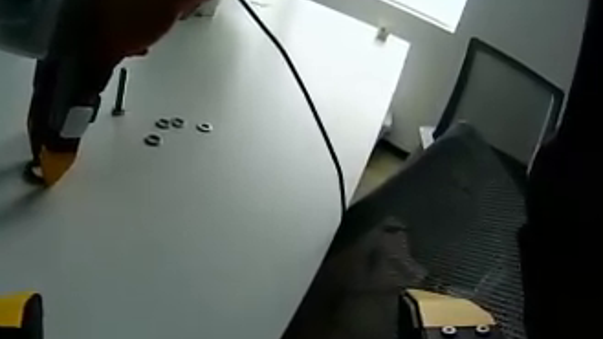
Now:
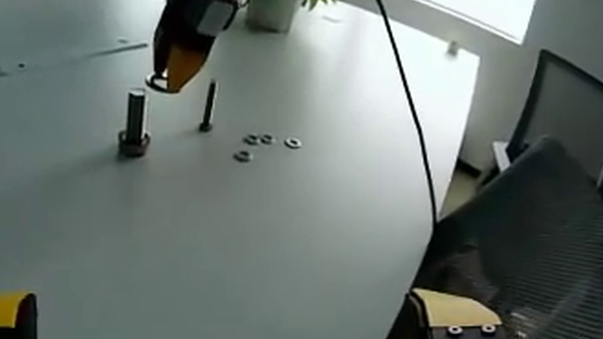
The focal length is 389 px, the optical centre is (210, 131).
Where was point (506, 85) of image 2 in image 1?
[436, 71]
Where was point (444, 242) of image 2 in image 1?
[362, 224]
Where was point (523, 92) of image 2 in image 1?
[455, 78]
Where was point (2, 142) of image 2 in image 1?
out of view
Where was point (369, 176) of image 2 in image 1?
[283, 159]
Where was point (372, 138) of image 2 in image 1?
[289, 122]
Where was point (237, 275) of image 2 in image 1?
[145, 256]
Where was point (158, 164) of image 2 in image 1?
hidden
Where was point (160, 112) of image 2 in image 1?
hidden
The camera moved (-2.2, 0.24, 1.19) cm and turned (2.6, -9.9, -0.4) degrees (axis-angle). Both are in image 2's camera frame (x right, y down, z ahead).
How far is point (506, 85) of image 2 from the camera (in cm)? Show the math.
Same point in image 1: (436, 71)
Lens distortion: too large to triangulate
Estimated depth ≈ 180.3 cm
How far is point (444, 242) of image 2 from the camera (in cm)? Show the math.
Same point in image 1: (362, 224)
Lens distortion: too large to triangulate
Estimated depth ≈ 34.2 cm
